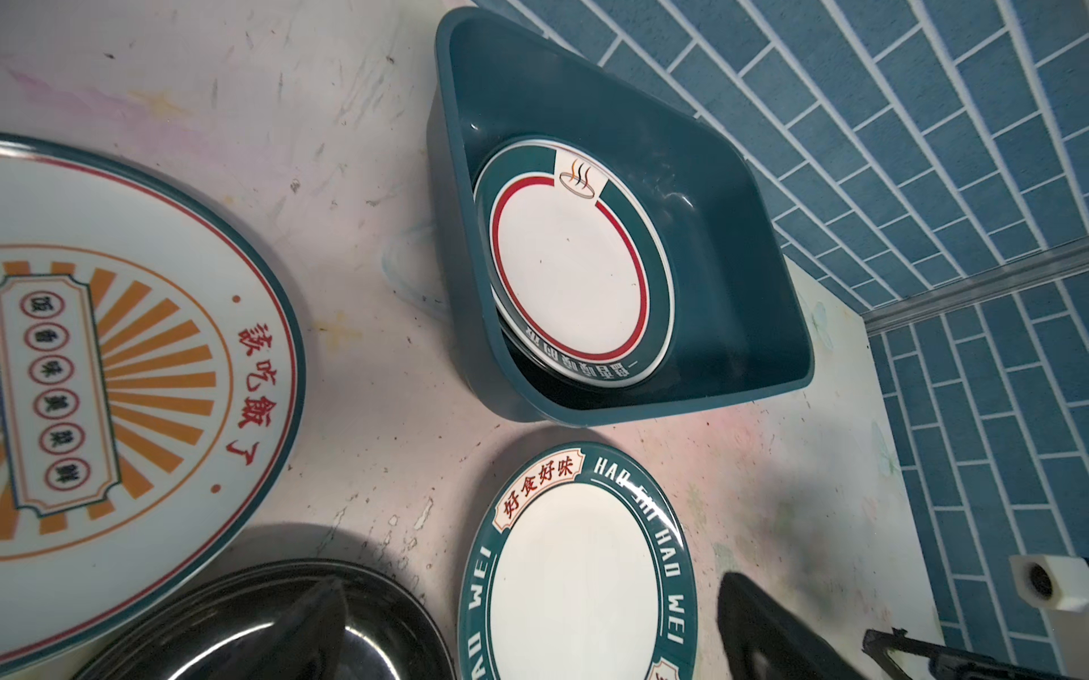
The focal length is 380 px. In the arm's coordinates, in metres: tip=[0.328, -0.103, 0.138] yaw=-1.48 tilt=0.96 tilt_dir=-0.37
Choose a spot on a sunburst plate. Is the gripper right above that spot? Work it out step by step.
Sunburst plate: at (118, 383)
Where the gripper would land: (388, 559)
Error right in the image ≈ -0.118 m
Error up in the image ≈ 0.068 m
Image right, in the arm's axes = (cos(yaw), sin(yaw)) = (cos(-1.48), sin(-1.48)) = (0.091, -0.996)
Image up, in the arm's axes = (-sin(yaw), cos(yaw)) = (0.996, 0.091)
Move = error right × image right + error up × image up = -0.118 × (0.091, -0.996) + 0.068 × (0.996, 0.091) = (0.057, 0.124) m
New position = tip + move = (0.328, -0.103) + (0.057, 0.124) = (0.385, 0.021) m
Distance to move = √(0.057² + 0.124²) = 0.136 m
Lined up (within 0.02 m)? 0.136 ≥ 0.02, so no
